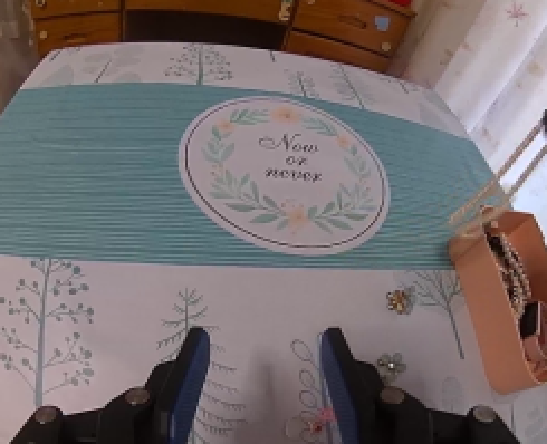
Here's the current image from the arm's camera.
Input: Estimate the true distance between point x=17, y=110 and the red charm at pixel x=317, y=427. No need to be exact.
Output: 44 centimetres.
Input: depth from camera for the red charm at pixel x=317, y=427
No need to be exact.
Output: 17 centimetres.
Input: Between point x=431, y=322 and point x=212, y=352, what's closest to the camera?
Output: Point x=212, y=352.
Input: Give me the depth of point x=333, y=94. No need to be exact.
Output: 40 centimetres.
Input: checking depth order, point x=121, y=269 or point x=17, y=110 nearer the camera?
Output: Point x=121, y=269.
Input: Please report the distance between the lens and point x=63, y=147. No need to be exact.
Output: 25 centimetres.
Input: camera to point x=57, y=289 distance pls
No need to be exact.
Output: 18 centimetres.
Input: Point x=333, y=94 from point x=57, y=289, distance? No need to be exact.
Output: 38 centimetres.
